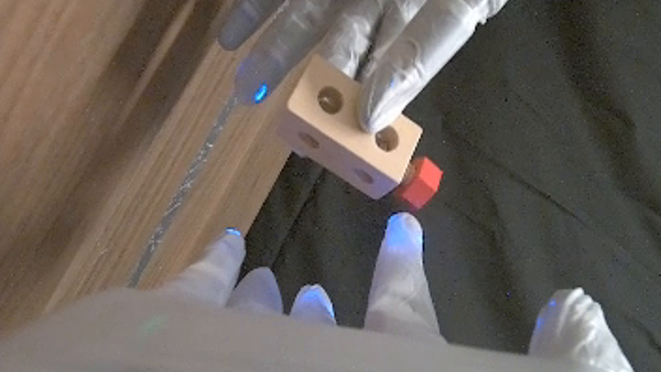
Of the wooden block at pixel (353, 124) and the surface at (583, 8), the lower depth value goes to the wooden block at pixel (353, 124).
